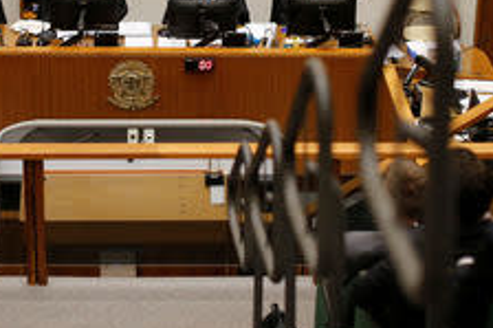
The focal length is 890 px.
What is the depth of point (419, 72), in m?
5.340
